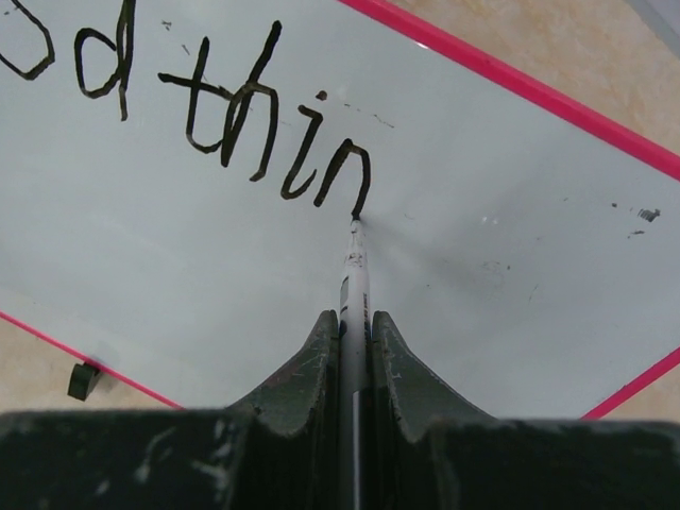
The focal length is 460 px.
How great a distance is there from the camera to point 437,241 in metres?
0.18

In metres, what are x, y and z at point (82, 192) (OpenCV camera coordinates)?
(-0.127, -0.031, 0.237)

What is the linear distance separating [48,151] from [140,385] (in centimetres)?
18.0

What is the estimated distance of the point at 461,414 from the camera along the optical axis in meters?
0.07

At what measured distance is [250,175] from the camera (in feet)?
0.64

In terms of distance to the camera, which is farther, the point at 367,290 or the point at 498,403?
the point at 498,403

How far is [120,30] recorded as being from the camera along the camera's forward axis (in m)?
0.18

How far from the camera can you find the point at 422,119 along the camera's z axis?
15.5 centimetres

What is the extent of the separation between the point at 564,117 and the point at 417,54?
50 millimetres

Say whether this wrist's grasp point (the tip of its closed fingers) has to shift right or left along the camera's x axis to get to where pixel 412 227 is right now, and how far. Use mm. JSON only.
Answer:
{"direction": "right", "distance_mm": 22}

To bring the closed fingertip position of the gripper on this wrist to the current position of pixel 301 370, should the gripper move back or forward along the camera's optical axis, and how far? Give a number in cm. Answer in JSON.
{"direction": "back", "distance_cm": 5.3}

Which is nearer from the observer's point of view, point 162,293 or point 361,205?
point 361,205

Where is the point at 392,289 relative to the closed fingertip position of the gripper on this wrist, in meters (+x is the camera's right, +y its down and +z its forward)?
(0.016, -0.006, 0.054)

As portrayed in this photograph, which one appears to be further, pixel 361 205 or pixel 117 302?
pixel 117 302

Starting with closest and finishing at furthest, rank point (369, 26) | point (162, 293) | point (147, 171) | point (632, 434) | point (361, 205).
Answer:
point (632, 434) < point (369, 26) < point (361, 205) < point (147, 171) < point (162, 293)

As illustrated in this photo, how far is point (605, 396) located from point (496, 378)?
48 millimetres

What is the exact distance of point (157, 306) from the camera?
0.27 metres

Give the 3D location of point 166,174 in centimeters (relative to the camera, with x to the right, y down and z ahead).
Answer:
(-7.7, -3.6, 21.0)

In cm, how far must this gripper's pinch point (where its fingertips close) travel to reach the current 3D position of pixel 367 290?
1.1

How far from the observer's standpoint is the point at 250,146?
18.5cm

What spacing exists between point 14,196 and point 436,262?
0.23 m

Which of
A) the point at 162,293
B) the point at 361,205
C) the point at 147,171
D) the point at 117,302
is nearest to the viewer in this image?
the point at 361,205

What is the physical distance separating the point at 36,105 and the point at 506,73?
20.2 cm

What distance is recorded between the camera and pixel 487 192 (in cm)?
16.2

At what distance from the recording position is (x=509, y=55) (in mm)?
403

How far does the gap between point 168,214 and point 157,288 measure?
0.06 metres

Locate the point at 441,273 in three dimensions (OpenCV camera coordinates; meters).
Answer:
(0.042, 0.008, 0.189)
